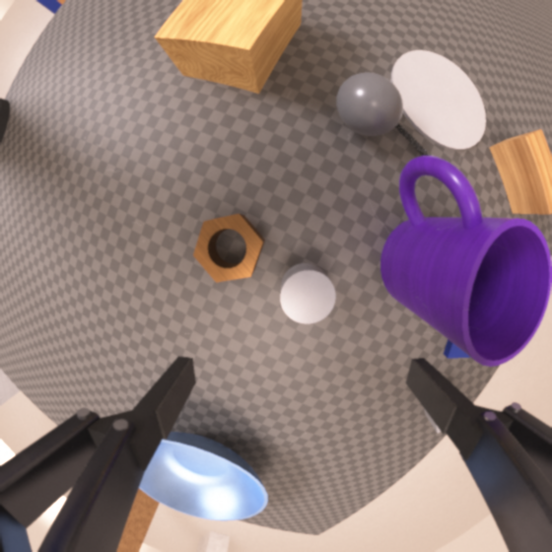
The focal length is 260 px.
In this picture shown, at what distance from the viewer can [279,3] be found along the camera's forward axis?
0.289 ft

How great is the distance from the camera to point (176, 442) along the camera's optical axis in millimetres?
159

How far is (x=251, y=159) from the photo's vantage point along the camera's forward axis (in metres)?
0.16

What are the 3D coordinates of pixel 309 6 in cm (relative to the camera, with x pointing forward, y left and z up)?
(12.8, -2.8, 22.6)

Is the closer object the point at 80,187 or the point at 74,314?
the point at 80,187

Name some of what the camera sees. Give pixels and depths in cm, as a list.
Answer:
- cylinder [307,294]: 14.8 cm
- bowl [203,479]: 21.9 cm
- ball [370,103]: 11.3 cm
- mug [451,262]: 8.8 cm
- nut [211,253]: 15.8 cm
- bolt [412,141]: 14.5 cm

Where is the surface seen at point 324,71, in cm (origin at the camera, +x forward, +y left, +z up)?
(14.3, -3.6, 14.9)

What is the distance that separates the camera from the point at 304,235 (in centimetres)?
16.8

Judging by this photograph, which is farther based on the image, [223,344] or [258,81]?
[223,344]

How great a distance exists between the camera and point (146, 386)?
0.20 meters

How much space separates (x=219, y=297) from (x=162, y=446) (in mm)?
181

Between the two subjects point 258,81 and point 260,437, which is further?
point 260,437

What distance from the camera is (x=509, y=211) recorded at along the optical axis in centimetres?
15.5

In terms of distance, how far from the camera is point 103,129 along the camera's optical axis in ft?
0.51

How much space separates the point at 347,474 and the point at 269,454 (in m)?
0.10

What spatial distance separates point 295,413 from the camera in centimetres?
19.7

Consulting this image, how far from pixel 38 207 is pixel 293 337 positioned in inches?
10.66

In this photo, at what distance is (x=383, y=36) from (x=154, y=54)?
19.1 cm
